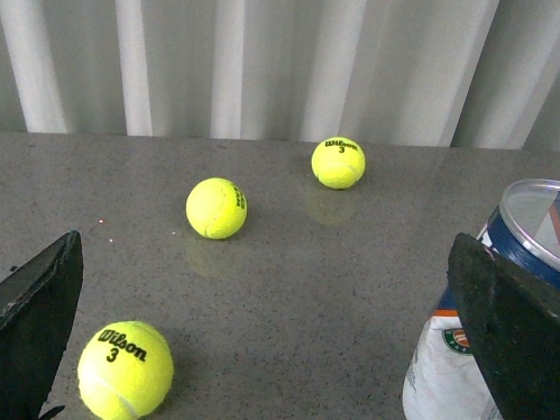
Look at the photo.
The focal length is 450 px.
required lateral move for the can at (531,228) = Right
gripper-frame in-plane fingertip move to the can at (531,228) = 15.2 centimetres right and 7.7 centimetres down
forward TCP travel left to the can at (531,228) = 10.3 centimetres
